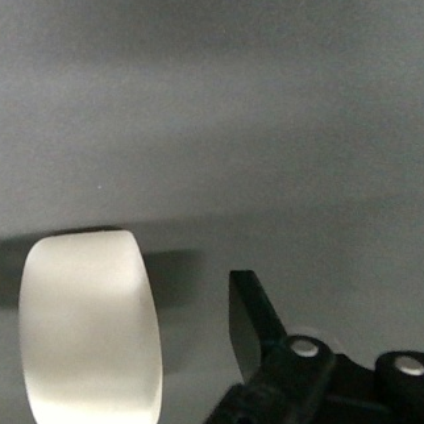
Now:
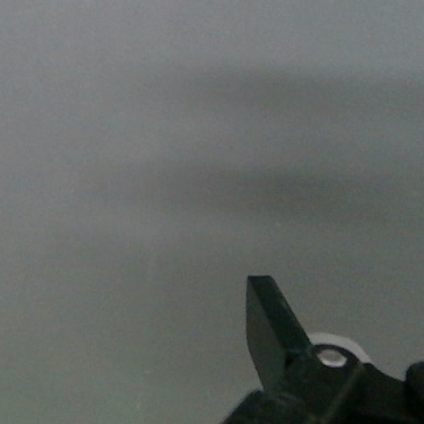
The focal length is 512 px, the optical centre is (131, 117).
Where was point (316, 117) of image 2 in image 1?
out of view
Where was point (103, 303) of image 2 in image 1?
out of view
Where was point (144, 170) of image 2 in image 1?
out of view
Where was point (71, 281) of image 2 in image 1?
out of view
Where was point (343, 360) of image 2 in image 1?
on the gripper
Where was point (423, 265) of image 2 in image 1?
out of view
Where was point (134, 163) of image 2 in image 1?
out of view
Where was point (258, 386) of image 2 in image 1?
on the gripper
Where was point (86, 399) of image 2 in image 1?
out of view
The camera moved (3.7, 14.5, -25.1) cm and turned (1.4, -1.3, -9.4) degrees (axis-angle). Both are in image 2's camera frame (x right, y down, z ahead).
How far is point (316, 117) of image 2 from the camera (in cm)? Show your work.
Match in image 1: out of view, so can't triangulate
Depth by eye ≈ 42.6 cm
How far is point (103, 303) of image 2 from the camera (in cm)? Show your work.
Match in image 1: out of view, so can't triangulate
Depth by eye ≈ 49.3 cm
